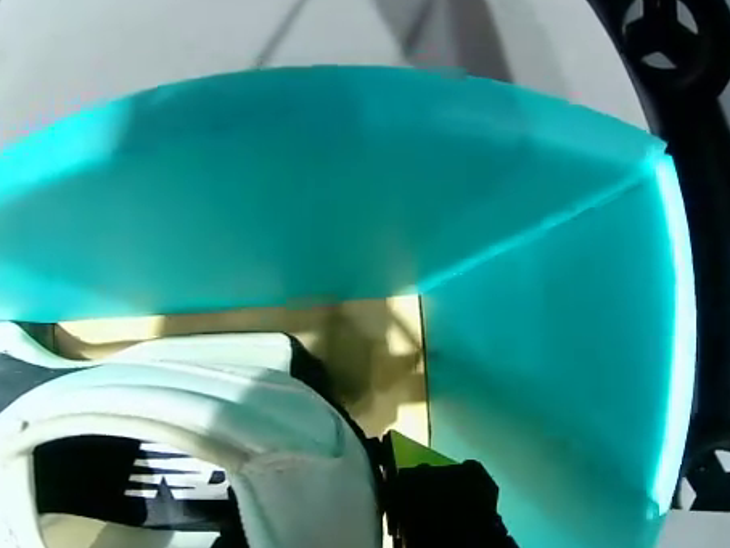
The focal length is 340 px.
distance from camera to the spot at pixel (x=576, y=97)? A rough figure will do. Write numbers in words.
twenty-two centimetres

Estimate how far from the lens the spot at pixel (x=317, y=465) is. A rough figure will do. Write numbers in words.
six centimetres

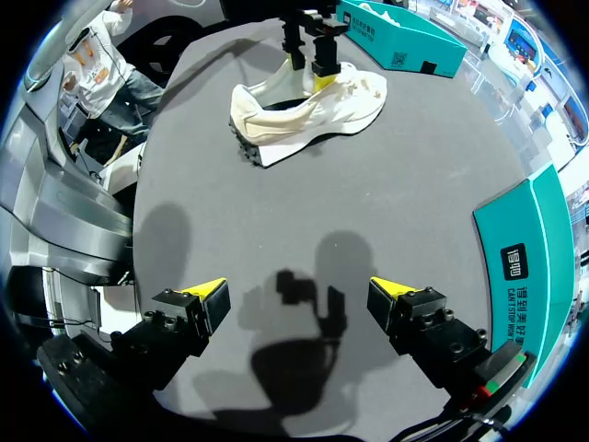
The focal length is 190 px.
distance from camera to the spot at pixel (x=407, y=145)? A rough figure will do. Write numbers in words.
twenty-nine centimetres

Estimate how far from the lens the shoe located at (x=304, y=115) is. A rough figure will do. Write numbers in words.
twenty-four centimetres

